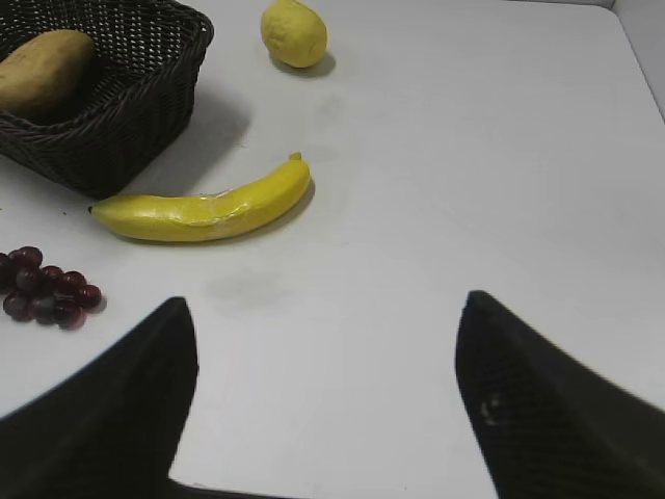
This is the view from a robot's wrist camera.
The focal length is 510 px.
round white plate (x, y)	not in frame
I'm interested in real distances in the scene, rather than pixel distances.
line length pixel x=75, y=331 to pixel x=144, y=42	26.1 centimeters
the basket at x=147, y=109 range from camera	37.7 centimeters
